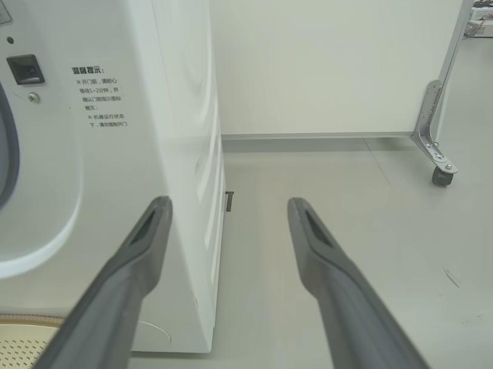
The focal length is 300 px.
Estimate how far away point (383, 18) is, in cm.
69.1
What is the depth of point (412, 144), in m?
0.948
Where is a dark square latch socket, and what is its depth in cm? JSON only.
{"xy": [25, 69], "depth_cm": 21.5}
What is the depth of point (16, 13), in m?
0.191
